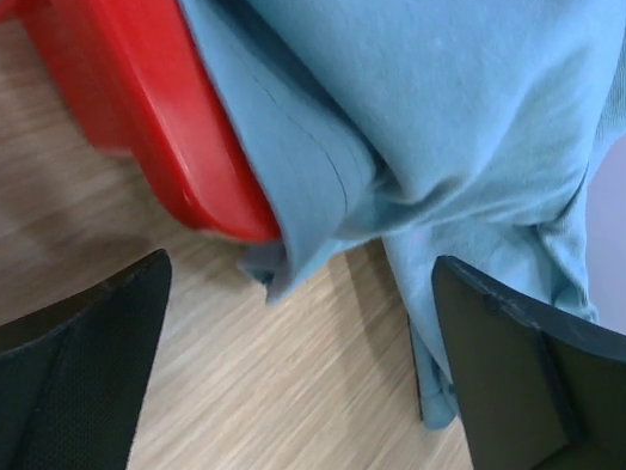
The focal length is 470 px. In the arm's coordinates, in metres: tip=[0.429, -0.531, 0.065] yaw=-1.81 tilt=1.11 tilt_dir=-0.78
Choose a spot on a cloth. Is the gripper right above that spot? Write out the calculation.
Cloth: at (429, 79)
Going straight down, the gripper lands at: (230, 253)
Offset right in the image ≈ -0.019 m, ignoring height (the point only appears right of the landing spot because of the viewpoint)
Offset up in the image ≈ 0.044 m
Image right, in the arm's axes = (cos(yaw), sin(yaw)) = (cos(-1.81), sin(-1.81)) = (-0.237, -0.972)
Image up, in the arm's axes = (-sin(yaw), cos(yaw)) = (0.972, -0.237)
Move = offset right * image right + offset up * image up = -0.019 * (-0.237, -0.972) + 0.044 * (0.972, -0.237) = (0.047, 0.008) m
Target = tip + move = (0.429, -0.531) + (0.047, 0.008) = (0.476, -0.523) m
Distance to move = sqrt(0.047^2 + 0.008^2) = 0.048 m
Lined up (within 0.02 m)? 0.048 >= 0.02, so no
